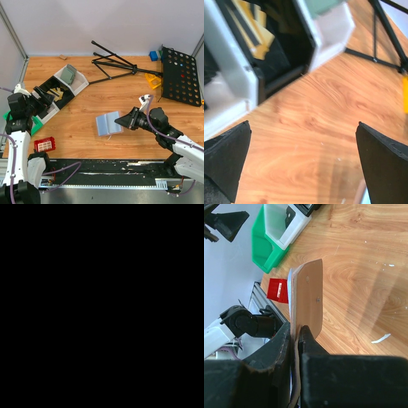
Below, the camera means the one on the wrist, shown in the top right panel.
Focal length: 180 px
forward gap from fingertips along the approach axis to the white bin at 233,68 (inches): 4.0
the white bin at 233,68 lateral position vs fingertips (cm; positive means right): -9.1
